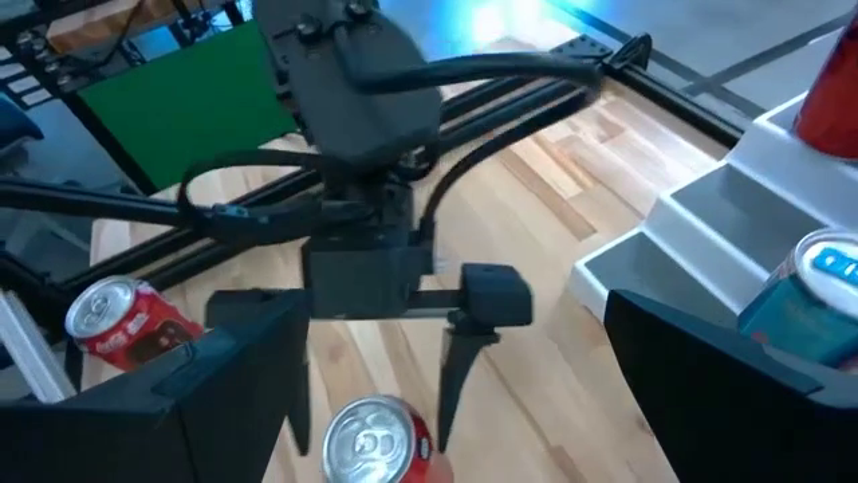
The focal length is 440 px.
1. how to center the jaws on the blue-tabbed can at x=799, y=317? left or right, up or down, how much
right 16.7 cm, down 5.2 cm
2. Estimate the sideways and vertical offset of the red can at x=126, y=326 from the gripper's line of sight.
left 24.3 cm, down 12.5 cm
3. What is the projected distance from the fingertips to the red can at x=126, y=326 along the approach direction?
19.3 cm
